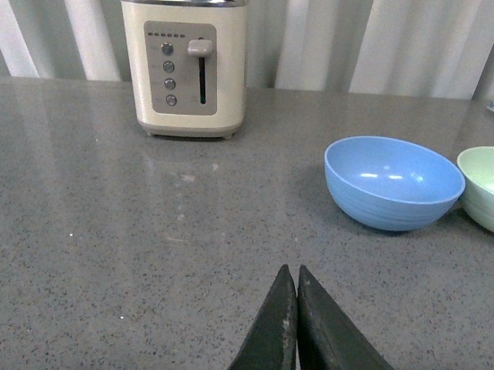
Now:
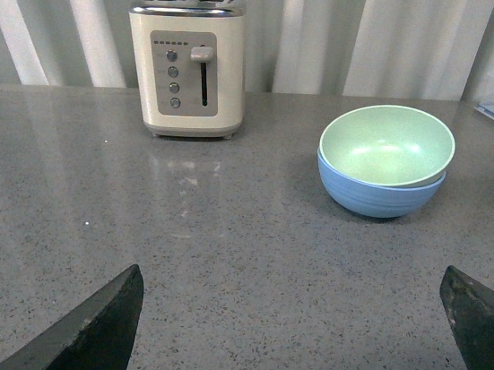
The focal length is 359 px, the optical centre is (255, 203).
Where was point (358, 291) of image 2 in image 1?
[371, 319]
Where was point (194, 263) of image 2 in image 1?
[188, 284]
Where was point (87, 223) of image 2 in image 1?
[71, 235]
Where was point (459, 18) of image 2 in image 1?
[474, 12]
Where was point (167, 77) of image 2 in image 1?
[162, 72]
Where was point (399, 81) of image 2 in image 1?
[408, 78]
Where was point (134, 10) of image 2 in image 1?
out of view
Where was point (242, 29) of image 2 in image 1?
[244, 20]
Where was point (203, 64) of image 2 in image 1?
[201, 58]
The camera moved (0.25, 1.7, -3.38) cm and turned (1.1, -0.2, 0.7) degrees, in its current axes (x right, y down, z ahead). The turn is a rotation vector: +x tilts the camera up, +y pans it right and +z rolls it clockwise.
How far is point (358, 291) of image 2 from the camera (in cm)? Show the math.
Same point in image 1: (371, 319)
Lens distortion: small
Corrected for the turn = (371, 319) rotated by (-1.1, 0.2, -0.7) degrees = (375, 325)
Disparity in y = 325 - 291 = 34 px
Pixels from centre = 325 - 203 = 122 px
Depth = (focal length × move down - pixels from centre × move ahead) / disparity = (359 × 1.7 - 122 × (-3.38)) / 34 = (610.3 - (-412.36)) / 34 = 1022.66 / 34 = 30.1 cm
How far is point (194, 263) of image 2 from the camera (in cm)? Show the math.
Same point in image 1: (188, 284)
Lens distortion: small
Corrected for the turn = (188, 284) rotated by (-1.1, 0.2, -0.7) degrees = (190, 292)
Disparity in y = 292 - 263 = 29 px
Pixels from centre = 292 - 203 = 89 px
Depth = (focal length × move down - pixels from centre × move ahead) / disparity = (359 × 1.7 - 89 × (-3.38)) / 29 = (610.3 - (-300.82)) / 29 = 911.12 / 29 = 31.4 cm
